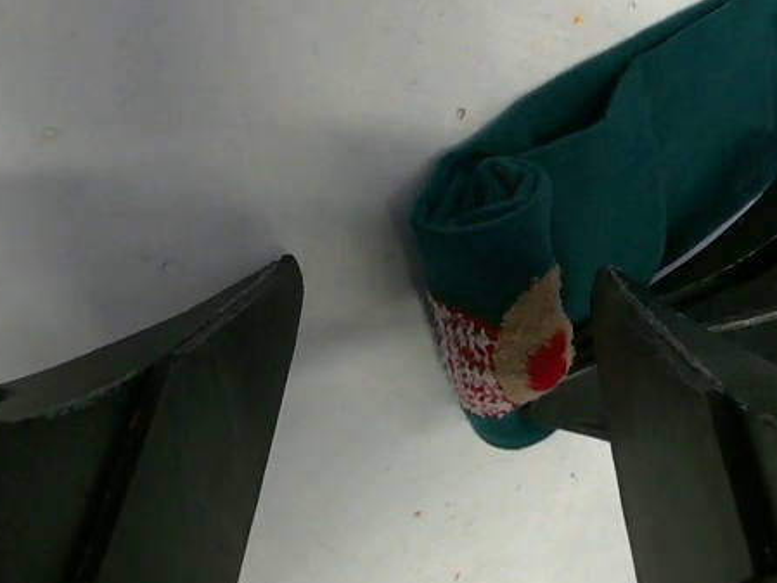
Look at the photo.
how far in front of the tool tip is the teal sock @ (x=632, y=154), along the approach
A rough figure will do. Approximately 0.06 meters.
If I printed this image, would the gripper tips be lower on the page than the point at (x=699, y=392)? No.
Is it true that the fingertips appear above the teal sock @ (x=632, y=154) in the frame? No.
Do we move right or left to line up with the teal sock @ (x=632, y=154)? Should be right.
